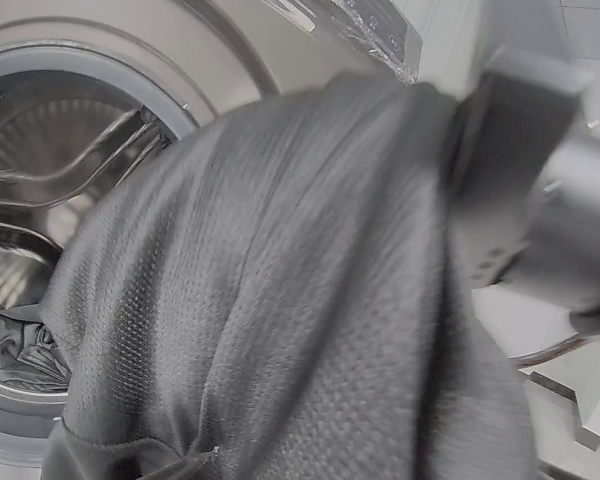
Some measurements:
Prompt: If you stretched a string from point (216, 85) straight to point (565, 381), how long would it be? Tell me briefly.
Response: Around 2.81 meters, point to point.

Prompt: If you stretched a string from point (554, 433) straight to point (546, 373), how long would it be? Tell me briefly.
Response: Around 1.07 meters, point to point.

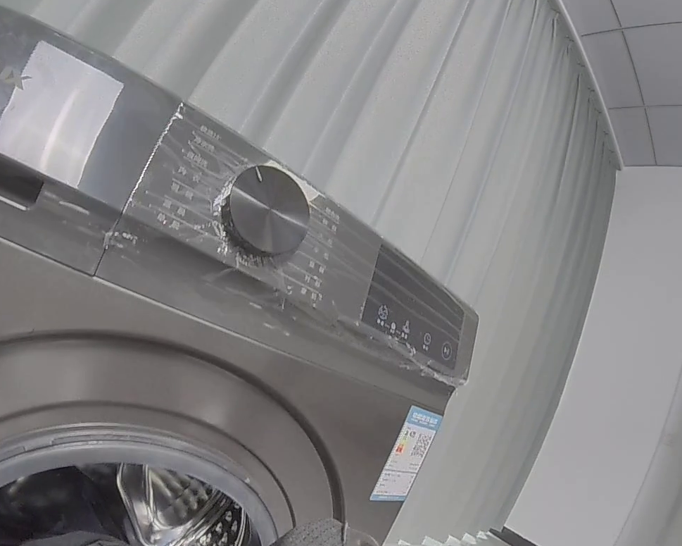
Prompt: If you stretched a string from point (531, 144) straight to point (589, 434), how long would it be? Tell me briefly.
Response: Around 1.78 meters, point to point.

Prompt: If you stretched a string from point (205, 135) straight to point (549, 90), how long would it be? Tell me briefly.
Response: Around 2.08 meters, point to point.

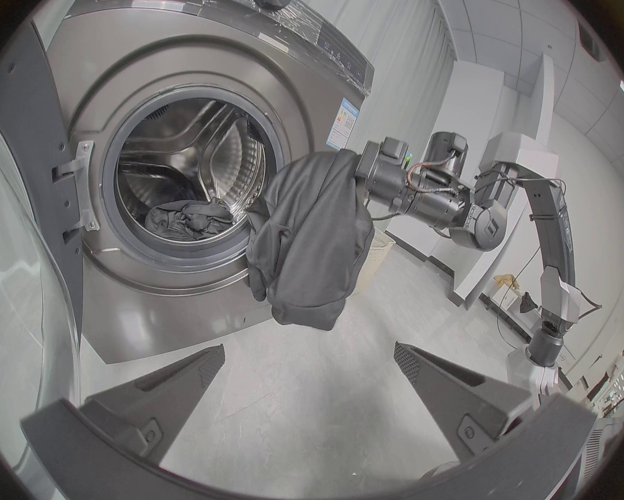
Prompt: If you stretched a string from point (330, 405) straight to point (186, 130), how long would it be? Tell me briefly.
Response: Around 0.88 meters, point to point.

Prompt: If you stretched a string from point (177, 313) straight to point (212, 192), how long would it be? Tell me briefly.
Response: Around 0.38 meters, point to point.

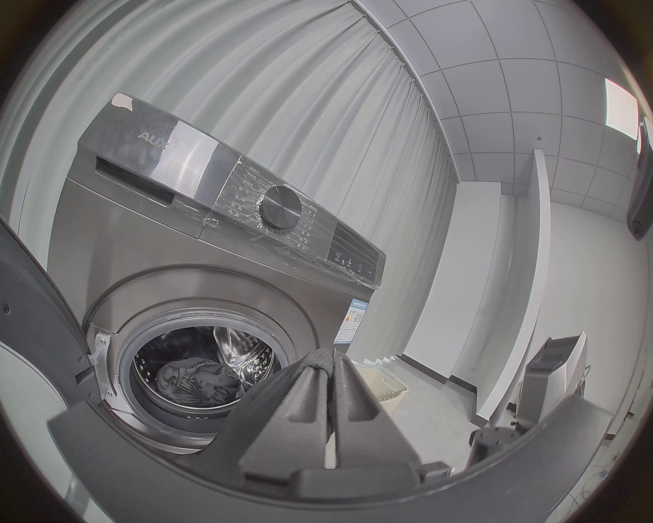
Prompt: If you stretched a string from point (302, 308) straight to point (464, 288), how long would it be? Tell me briefly.
Response: Around 2.55 meters, point to point.

Prompt: If you stretched a string from point (183, 216) straight to point (370, 156), how long would it be? Tell me briefly.
Response: Around 1.22 meters, point to point.

